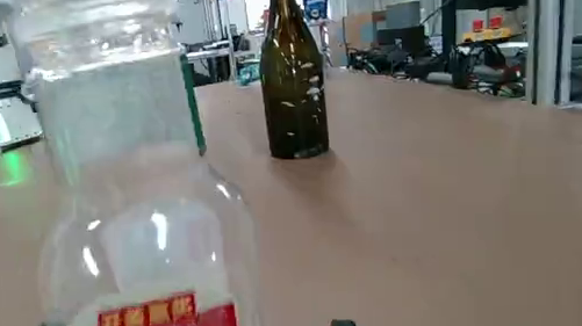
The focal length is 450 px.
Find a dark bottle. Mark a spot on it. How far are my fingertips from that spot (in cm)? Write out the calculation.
Where the fingertips would meet: pixel (202, 323), depth ≈ 15.6 cm
Dark bottle: pixel (291, 67), depth ≈ 59.1 cm
Forward = object depth - fingertip depth = 59.1 - 15.6 = 43.5 cm
Right of the fingertips ≈ 9.3 cm
Down from the fingertips ≈ -18.3 cm
Distance = √(forward² + right² + down²) = √(43.5² + 9.3² + (-18.3)²) = 48.1 cm
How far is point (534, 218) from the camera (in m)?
0.36
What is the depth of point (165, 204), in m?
0.12
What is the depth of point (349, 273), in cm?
32.5
